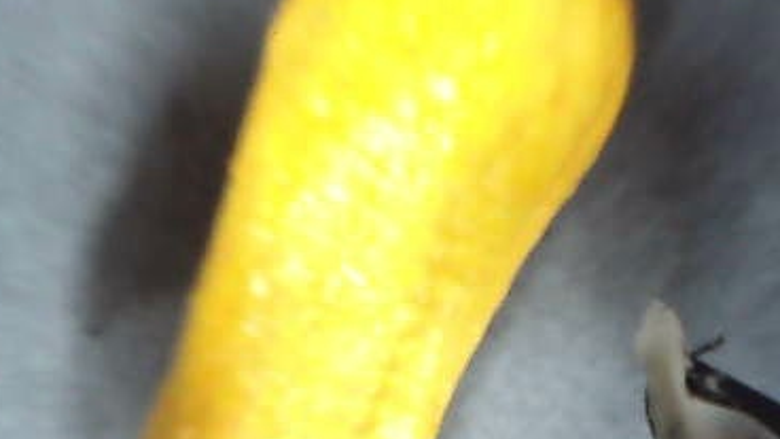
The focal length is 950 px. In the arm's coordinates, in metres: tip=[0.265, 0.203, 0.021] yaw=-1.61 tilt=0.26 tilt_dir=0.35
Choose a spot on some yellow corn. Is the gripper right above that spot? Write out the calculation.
Yellow corn: at (371, 314)
Going straight down, the gripper lands at: (323, 366)
Error right in the image ≈ 0.008 m
Error up in the image ≈ 0.010 m
Image right, in the arm's axes = (cos(yaw), sin(yaw)) = (cos(-1.61), sin(-1.61)) = (-0.039, -0.999)
Image up, in the arm's axes = (-sin(yaw), cos(yaw)) = (0.999, -0.039)
Move = error right × image right + error up × image up = 0.008 × (-0.039, -0.999) + 0.010 × (0.999, -0.039) = (0.010, -0.008) m
Target = tip + move = (0.265, 0.203) + (0.010, -0.008) = (0.275, 0.195) m
Length of the move = √(0.010² + (-0.008)²) = 0.013 m
Lined up (within 0.02 m)? 0.013 < 0.02, so yes
